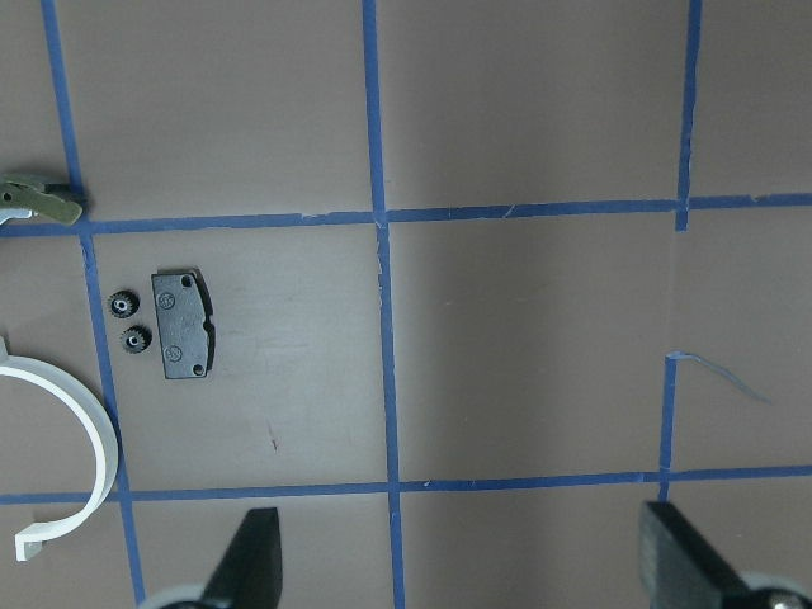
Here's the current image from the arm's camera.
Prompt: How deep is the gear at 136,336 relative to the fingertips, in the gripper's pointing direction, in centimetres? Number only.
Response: 32.3

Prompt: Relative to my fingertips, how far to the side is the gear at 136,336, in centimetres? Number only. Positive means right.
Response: -23.9

